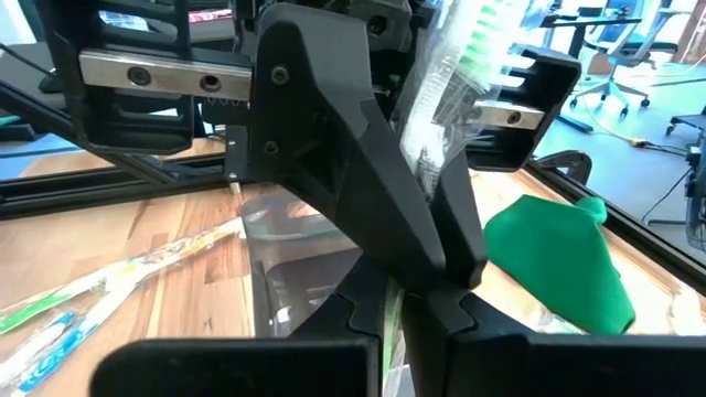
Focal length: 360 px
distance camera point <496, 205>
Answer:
45.3 cm or so.
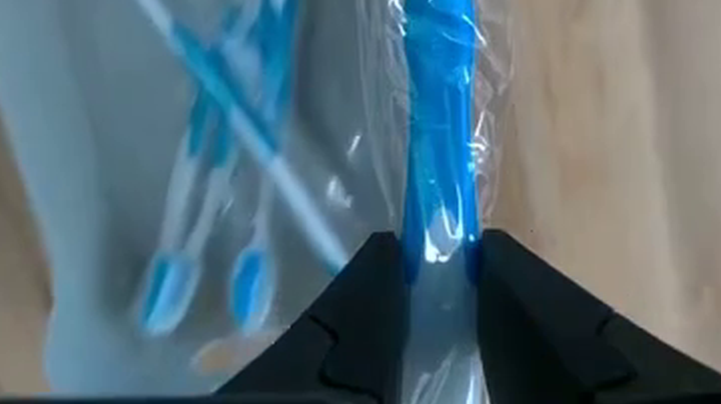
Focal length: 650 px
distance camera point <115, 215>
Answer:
26.2 cm or so.
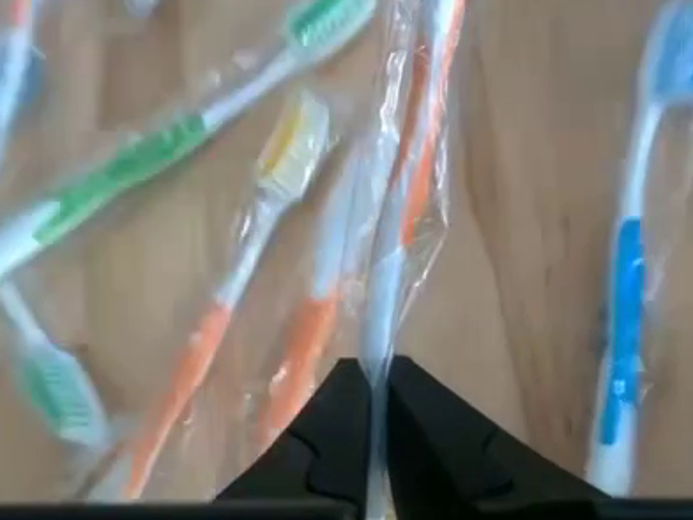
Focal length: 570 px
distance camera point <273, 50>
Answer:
18.2 cm or so.
